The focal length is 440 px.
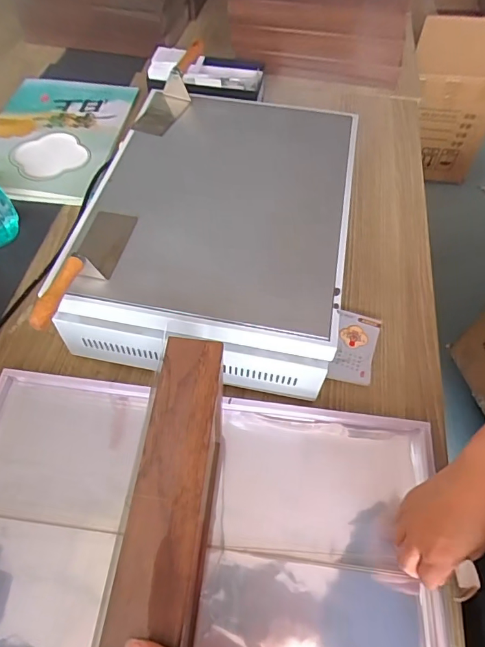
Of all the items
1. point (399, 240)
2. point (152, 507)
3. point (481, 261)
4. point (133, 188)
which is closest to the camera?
point (152, 507)

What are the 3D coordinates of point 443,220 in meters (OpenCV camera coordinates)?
(0.563, -0.286, 1.279)

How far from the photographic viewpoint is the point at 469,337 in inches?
45.99

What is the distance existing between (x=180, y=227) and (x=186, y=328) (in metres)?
0.135

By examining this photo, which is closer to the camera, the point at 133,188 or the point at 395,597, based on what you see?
the point at 395,597

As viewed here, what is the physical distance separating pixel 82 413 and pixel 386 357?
0.393 m

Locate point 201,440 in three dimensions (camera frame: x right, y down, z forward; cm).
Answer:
(-2.9, 8.1, 30.2)

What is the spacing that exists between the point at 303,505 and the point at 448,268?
103.4 cm

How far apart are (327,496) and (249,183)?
386 millimetres

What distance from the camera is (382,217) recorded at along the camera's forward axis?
0.761 m

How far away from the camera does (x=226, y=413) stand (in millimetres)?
516

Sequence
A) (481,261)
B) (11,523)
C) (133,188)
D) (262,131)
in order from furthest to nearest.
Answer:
(481,261)
(262,131)
(133,188)
(11,523)

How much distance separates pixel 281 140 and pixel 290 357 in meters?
0.305

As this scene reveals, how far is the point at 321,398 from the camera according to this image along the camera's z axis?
55.0 cm

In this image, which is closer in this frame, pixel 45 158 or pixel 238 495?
pixel 238 495

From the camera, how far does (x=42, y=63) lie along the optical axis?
100.5cm

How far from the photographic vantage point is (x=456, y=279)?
131.2cm

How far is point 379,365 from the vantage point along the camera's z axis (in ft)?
1.903

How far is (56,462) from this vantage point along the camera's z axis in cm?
48.9

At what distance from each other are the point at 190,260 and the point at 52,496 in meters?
0.301

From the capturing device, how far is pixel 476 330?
113.4 cm

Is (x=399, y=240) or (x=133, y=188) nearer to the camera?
(x=133, y=188)

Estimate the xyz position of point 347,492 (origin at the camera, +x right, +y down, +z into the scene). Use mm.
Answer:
(119, 192, 497)
